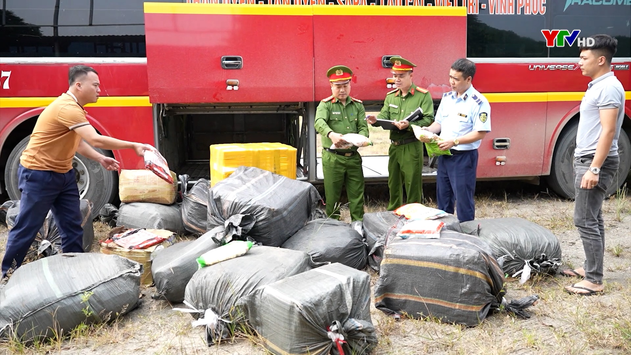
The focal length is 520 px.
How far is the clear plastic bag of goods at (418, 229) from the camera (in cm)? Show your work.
Edge pixels: (400, 229), (441, 229)
Actual size: about 27.1 cm
Size in pixels = 441 - 400 = 41 px
Distance from the camera = focal length * actual size / size in pixels = 520 * 27.1 / 41 = 343.7 cm
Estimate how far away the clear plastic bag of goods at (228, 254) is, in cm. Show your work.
Edge pixels: (196, 261), (254, 243)
Actual size: about 37.5 cm
Size in pixels = sqrt((254 - 196)^2 + (261 - 243)^2) = 61 px
Distance from the camera = focal length * actual size / size in pixels = 520 * 37.5 / 61 = 319.7 cm
